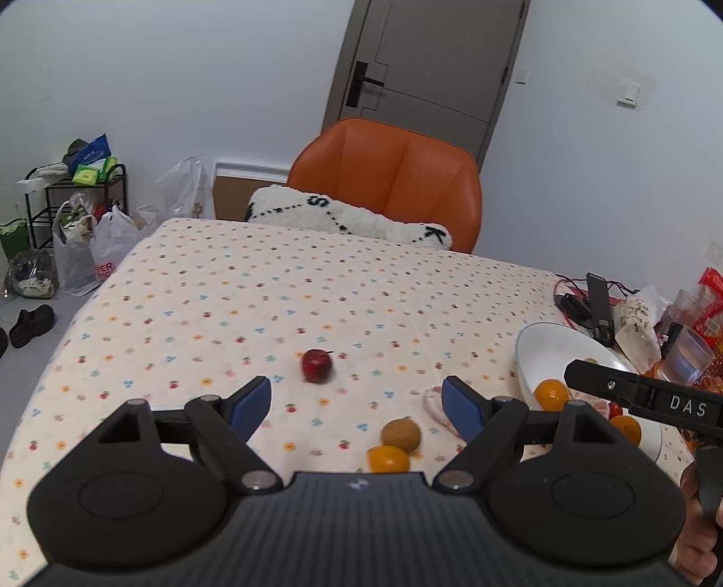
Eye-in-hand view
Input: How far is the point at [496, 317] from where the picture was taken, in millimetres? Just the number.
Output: 397
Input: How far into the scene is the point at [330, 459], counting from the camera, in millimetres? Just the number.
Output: 203
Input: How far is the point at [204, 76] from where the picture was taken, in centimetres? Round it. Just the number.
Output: 120
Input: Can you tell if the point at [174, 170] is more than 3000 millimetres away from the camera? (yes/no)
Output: no
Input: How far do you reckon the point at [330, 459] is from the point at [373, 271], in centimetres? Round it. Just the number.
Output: 27
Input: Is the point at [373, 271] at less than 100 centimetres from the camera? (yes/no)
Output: yes
